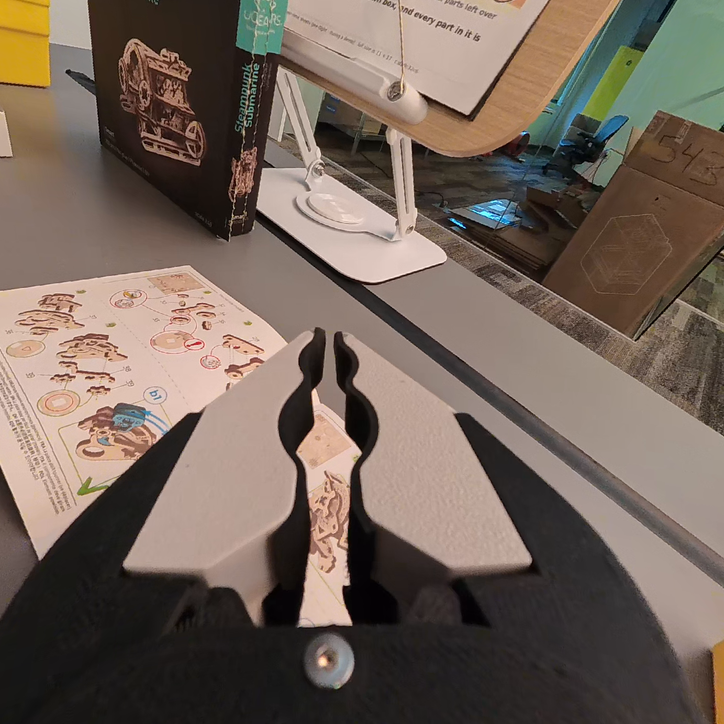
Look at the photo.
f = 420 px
pixel x=521, y=263 depth (from camera) = 2.8 metres.
nearer item, pixel x=483, y=584 vs pixel x=655, y=78 = Pixel x=483, y=584.
depth to pixel x=423, y=230 = 2.7 metres.
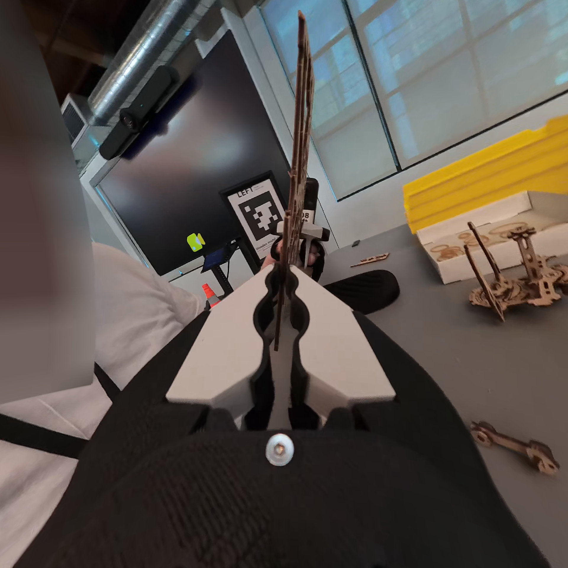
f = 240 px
pixel x=180, y=86 depth (from camera) = 1.5 metres.
nearer item, pixel x=226, y=484 vs pixel x=483, y=93 = Pixel x=226, y=484.
depth to pixel x=437, y=211 = 0.4 metres.
